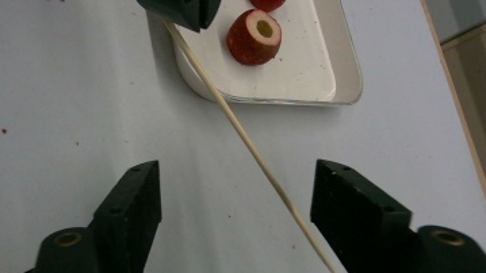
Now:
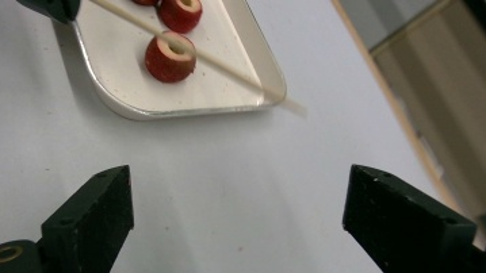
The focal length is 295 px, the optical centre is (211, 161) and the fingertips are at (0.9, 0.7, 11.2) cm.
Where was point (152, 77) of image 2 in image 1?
[232, 57]
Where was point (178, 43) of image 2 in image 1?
[265, 25]
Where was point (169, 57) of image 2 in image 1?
[256, 39]
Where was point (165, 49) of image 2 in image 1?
[253, 29]
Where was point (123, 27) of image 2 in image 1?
out of view
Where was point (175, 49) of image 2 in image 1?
[262, 31]
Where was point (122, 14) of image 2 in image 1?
out of view
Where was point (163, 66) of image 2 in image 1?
[247, 48]
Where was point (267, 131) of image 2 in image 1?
[333, 129]
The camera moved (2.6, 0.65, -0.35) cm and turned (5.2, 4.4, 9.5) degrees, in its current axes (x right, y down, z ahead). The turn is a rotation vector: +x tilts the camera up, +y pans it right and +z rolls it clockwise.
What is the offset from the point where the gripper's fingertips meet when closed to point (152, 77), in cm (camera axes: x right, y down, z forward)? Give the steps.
Same point in image 1: (232, 57)
Lens distortion: small
With the camera's turn undone = (232, 57) rotated by (-5.2, -4.4, -9.5) degrees = (194, 86)
Parallax in x = 194 - 152 = 42 px
Pixels from centre = 194 - 211 = -17 px
Depth = (focal length · move right - pixels from centre · move ahead) / parallax = (295 · 2.6 - (-17) · (-0.35)) / 42 = (767 - 5.95) / 42 = 761.05 / 42 = 18.1 cm
Right of the camera = (x - centre x) · depth / focal length = (152 - 211) · 18.1 / 295 = -3.6 cm
Down from the camera = (y - centre y) · depth / focal length = (77 - 161) · 18.1 / 295 = -5.2 cm
From the fingertips = (right, down, depth) - fingertips = (-3.6, -5.2, 18.1) - (0.9, 0.7, 11.2) = (-4.5, -5.9, 6.9) cm
Is that point where the fingertips would close? no
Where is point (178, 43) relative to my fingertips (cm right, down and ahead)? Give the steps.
Same point in image 1: (265, 25)
Lens distortion: small
With the camera's turn undone = (265, 25) rotated by (-5.2, -4.4, -9.5) degrees = (221, 52)
Parallax in x = 221 - 178 = 43 px
Pixels from centre = 221 - 211 = 10 px
Depth = (focal length · move right - pixels from centre · move ahead) / parallax = (295 · 2.6 - 10 · (-0.35)) / 43 = (767 - (-3.5)) / 43 = 770.5 / 43 = 17.9 cm
Right of the camera = (x - centre x) · depth / focal length = (178 - 211) · 17.9 / 295 = -2.0 cm
Down from the camera = (y - centre y) · depth / focal length = (43 - 161) · 17.9 / 295 = -7.2 cm
From the fingertips = (right, down, depth) - fingertips = (-2.0, -7.2, 17.9) - (0.9, 0.7, 11.2) = (-2.9, -7.9, 6.7) cm
Is that point where the fingertips would close? no
